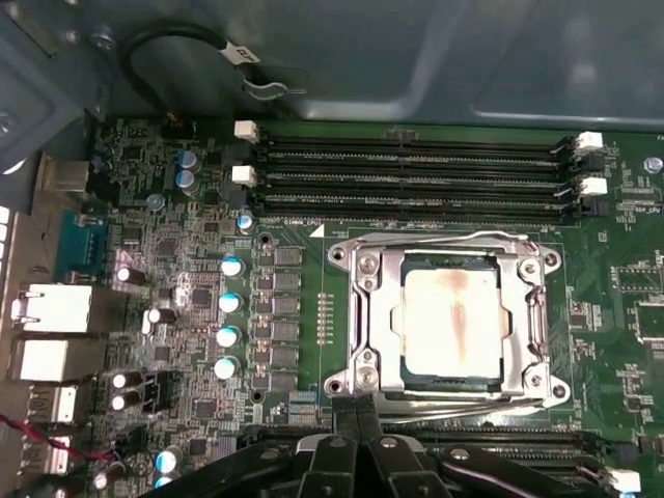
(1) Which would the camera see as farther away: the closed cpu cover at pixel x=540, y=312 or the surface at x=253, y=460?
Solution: the closed cpu cover at pixel x=540, y=312
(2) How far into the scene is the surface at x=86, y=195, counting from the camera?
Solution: 16.3 centimetres
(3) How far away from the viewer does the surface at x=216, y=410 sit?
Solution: 16.8 centimetres
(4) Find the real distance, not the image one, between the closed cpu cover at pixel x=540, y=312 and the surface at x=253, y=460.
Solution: 13.1 centimetres
